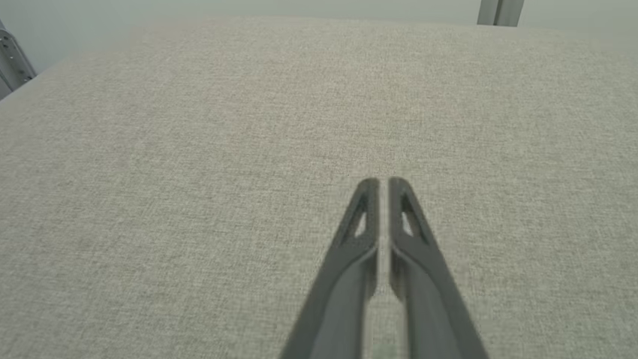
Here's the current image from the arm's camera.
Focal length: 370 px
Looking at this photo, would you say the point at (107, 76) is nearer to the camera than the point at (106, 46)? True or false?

true

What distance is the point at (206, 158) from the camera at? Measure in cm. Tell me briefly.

The scene depth at the point at (206, 158) is 23.5 cm.

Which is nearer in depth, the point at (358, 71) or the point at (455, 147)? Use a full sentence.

Weighing the point at (358, 71) against the point at (455, 147) for camera distance, the nearer is the point at (455, 147).

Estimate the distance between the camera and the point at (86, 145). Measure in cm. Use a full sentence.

The camera sees the point at (86, 145) at a depth of 25.9 cm.

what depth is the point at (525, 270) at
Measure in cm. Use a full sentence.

The point at (525, 270) appears at a camera distance of 15.9 cm.

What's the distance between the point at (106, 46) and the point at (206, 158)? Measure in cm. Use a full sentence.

From the point at (106, 46) to the point at (206, 158) it is 24.9 cm.

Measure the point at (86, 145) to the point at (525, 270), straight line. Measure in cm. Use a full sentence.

The distance of the point at (86, 145) from the point at (525, 270) is about 27.3 cm.

